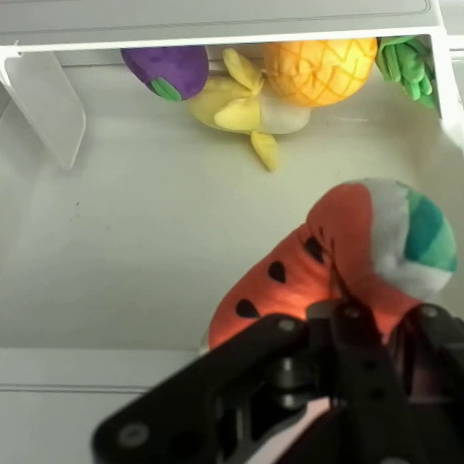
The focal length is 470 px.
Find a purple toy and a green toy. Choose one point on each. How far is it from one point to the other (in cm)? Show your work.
Purple toy: pixel (169, 68), depth ≈ 41.2 cm
Green toy: pixel (401, 60), depth ≈ 38.7 cm
Difference across the image ≈ 19.5 cm
Depth difference = 41.2 − 38.7 = 2.5 cm
Distance = √(difference across the image² + depth difference²) = √(19.5² + 2.5²) = 19.7 cm
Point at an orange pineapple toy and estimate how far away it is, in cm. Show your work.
Location: (318, 69)
Edge pixels: (267, 75), (370, 71)
Apparent size = √((370 − 267)² + (75 − 71)²) = 103 px
Real size ≈ 8.8 cm
Depth = focal length × real size / apparent size = 470 × 8.8 / 103 = 40.2 cm
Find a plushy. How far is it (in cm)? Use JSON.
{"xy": [372, 242], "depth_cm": 13.9}
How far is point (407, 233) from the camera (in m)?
0.136
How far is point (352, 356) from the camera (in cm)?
10.1
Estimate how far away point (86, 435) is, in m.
0.210
